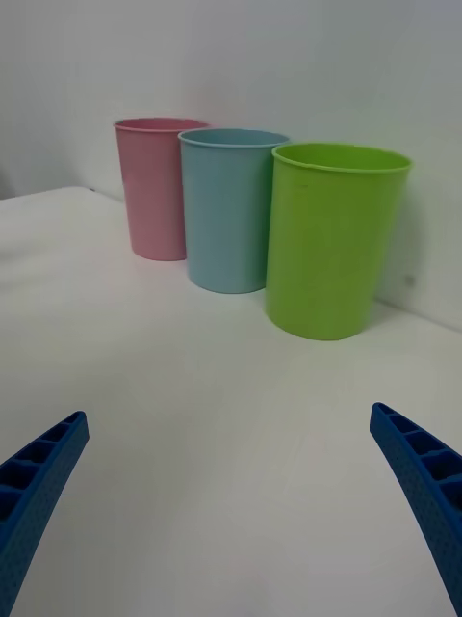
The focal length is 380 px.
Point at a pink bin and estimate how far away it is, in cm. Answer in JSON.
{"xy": [155, 192], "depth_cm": 62.2}
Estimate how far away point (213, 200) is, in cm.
52.1
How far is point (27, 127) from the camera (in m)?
1.183
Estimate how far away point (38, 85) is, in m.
1.041
